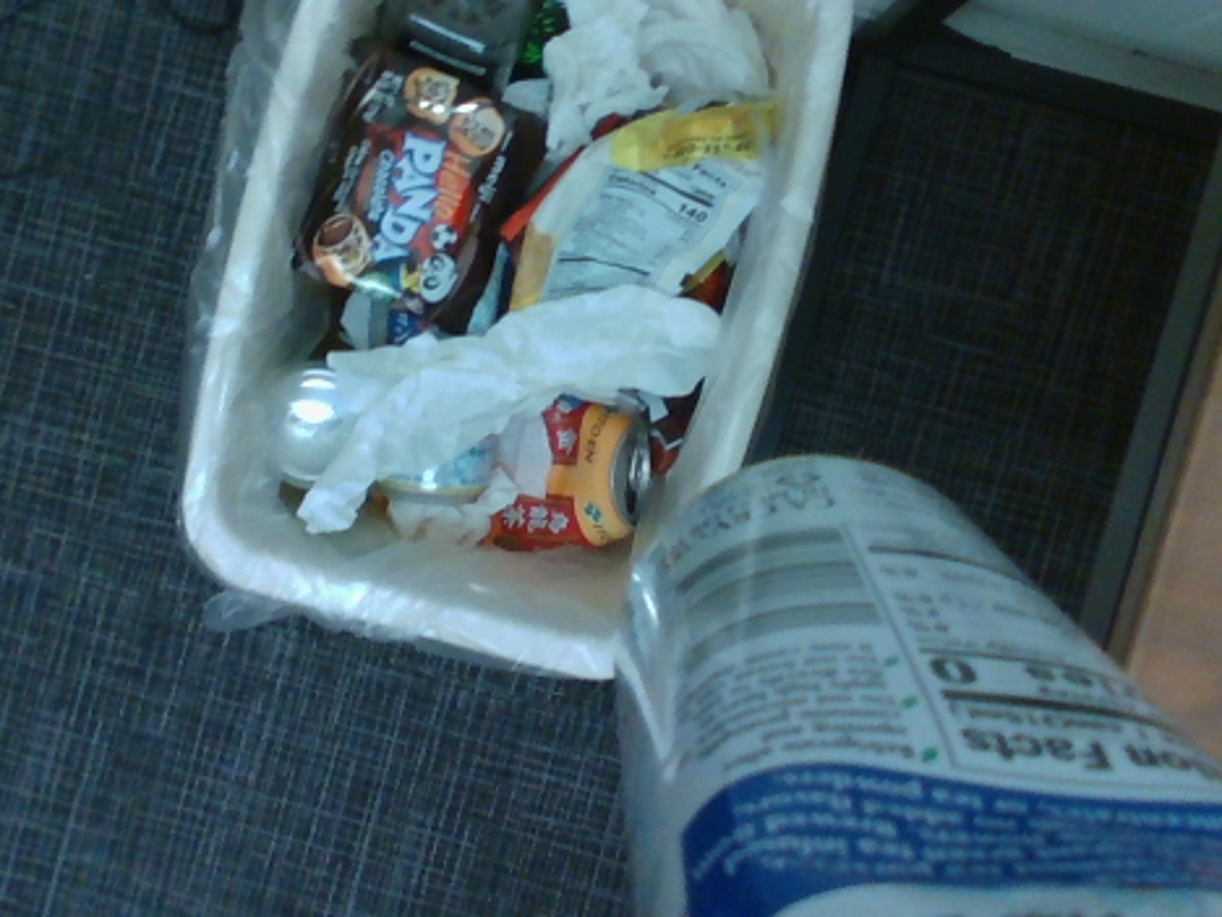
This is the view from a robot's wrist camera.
(1) Quick one: is the can located at <580, 468> under 1 inch wide? Format: JSON
Solution: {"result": false}
(2) Quick one: depth of the can located at <580, 468>? Report lengths in inches. Format: JSON
Solution: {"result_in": 28.5}
